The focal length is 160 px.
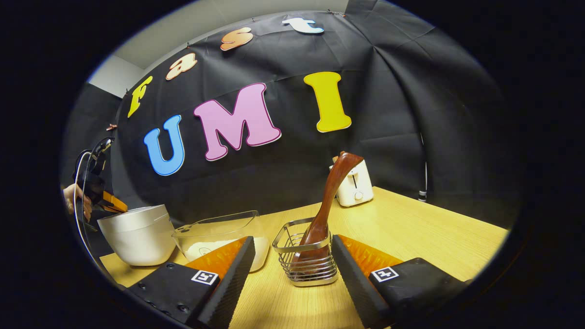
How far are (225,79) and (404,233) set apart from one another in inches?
35.28

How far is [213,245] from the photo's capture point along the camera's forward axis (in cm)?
21.1

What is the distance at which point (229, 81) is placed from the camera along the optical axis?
0.592 metres

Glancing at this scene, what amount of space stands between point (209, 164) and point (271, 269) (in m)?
0.586

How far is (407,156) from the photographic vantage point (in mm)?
567

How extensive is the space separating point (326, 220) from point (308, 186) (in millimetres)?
508

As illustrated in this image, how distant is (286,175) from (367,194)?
0.347 meters

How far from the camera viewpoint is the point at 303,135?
63.4cm

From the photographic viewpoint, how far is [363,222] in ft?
1.160

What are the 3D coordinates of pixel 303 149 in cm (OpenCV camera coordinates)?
(4.8, -7.1, 65.0)

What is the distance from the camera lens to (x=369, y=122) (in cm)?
59.9

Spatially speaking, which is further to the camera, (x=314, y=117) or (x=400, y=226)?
(x=314, y=117)

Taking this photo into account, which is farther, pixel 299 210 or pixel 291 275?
pixel 299 210

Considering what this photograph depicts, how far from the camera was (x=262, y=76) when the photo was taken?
1.937 ft

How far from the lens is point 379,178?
632mm

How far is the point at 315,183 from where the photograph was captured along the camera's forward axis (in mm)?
686

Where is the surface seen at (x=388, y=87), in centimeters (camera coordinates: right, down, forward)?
(44.8, -40.9, 54.2)

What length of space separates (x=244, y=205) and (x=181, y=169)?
0.380 m

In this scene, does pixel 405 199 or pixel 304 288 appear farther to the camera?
pixel 405 199

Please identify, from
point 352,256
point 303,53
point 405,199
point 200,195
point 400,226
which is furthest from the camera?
point 200,195

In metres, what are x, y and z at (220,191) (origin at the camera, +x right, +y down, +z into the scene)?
(-0.341, 0.141, 0.677)

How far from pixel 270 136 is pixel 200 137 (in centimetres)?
33.0

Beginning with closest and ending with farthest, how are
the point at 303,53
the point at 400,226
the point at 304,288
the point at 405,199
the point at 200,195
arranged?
the point at 304,288 → the point at 400,226 → the point at 405,199 → the point at 303,53 → the point at 200,195
